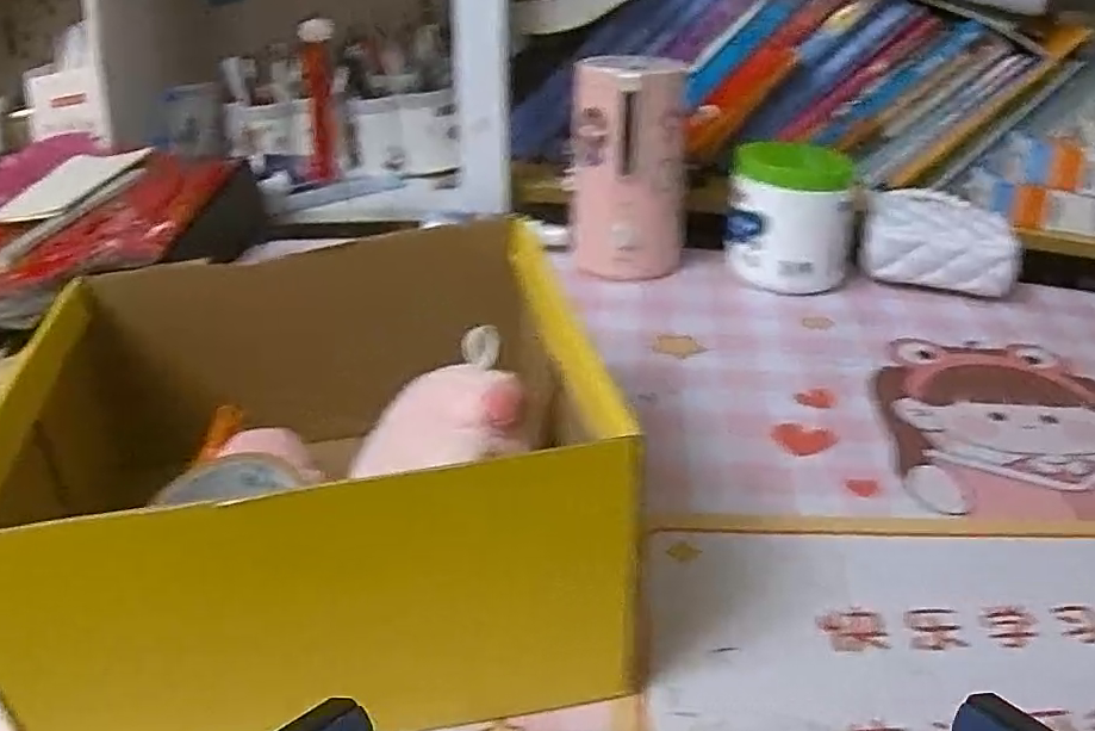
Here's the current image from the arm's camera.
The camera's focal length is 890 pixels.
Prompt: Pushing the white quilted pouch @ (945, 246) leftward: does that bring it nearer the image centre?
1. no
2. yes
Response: 2.

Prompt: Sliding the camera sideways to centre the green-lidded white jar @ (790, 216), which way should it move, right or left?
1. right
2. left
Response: 1.

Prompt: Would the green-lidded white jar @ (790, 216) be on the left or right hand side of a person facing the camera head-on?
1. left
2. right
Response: 1.

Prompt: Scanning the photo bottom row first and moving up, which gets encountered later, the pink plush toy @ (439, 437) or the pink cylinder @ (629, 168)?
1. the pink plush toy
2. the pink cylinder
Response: 2.

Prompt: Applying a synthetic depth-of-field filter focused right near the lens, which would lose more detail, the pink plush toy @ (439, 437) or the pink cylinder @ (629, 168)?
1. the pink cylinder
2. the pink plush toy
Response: 1.

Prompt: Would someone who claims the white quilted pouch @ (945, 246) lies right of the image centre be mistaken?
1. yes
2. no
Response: 2.

